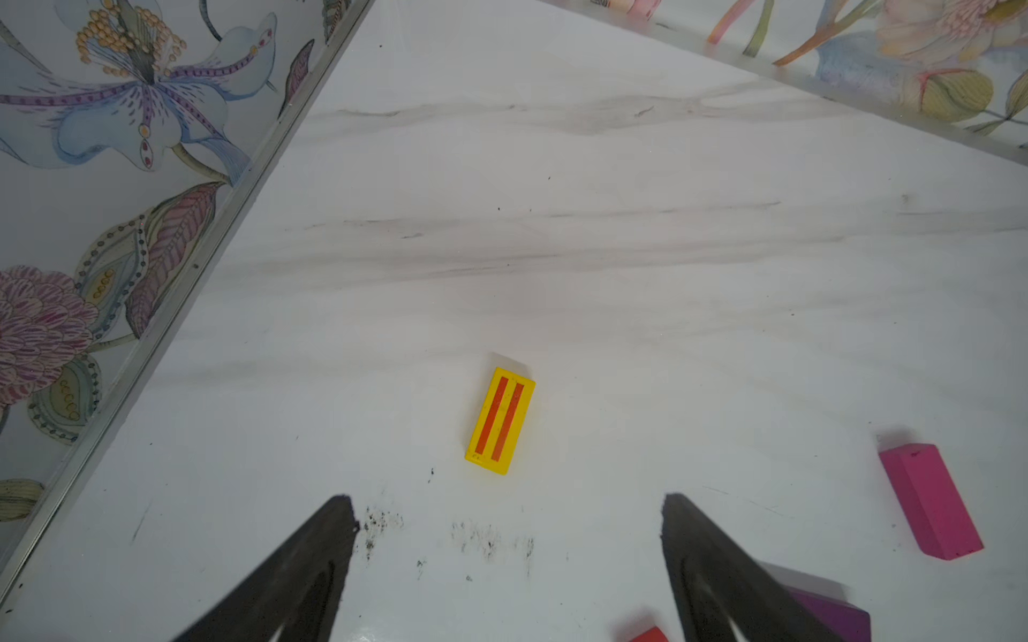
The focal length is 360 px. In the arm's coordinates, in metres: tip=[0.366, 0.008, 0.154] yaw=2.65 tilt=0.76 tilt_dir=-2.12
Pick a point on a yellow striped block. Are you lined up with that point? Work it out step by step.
Yellow striped block: at (501, 420)
Where the gripper would land if lowered straight down: (497, 464)
Offset right in the picture: about 0.002 m
Offset up in the picture: about 0.025 m
Picture right, in the arm's axes = (cos(yaw), sin(yaw)) = (cos(2.65), sin(2.65)) = (-0.882, 0.472)
Picture up, in the arm's axes = (-sin(yaw), cos(yaw)) = (-0.472, -0.882)
Move = offset right * picture right + offset up * picture up = 0.002 * (-0.882, 0.472) + 0.025 * (-0.472, -0.882) = (-0.014, -0.021) m
New position = tip + move = (0.366, 0.008) + (-0.014, -0.021) = (0.352, -0.013) m
Distance to move = sqrt((-0.014)^2 + (-0.021)^2) = 0.025 m
Lined up (within 0.02 m)? 0.025 >= 0.02, so no
